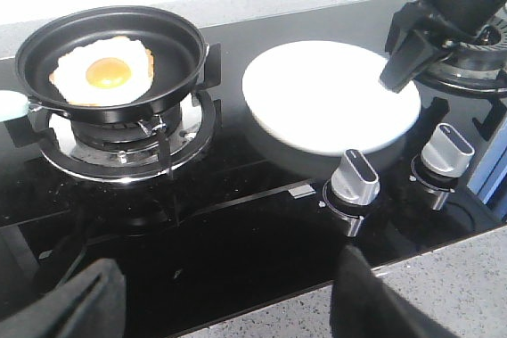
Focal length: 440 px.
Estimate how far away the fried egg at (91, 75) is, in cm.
38.3
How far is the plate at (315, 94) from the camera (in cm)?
45.0
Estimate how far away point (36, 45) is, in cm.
40.0
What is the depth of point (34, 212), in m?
0.371
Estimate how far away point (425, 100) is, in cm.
48.5
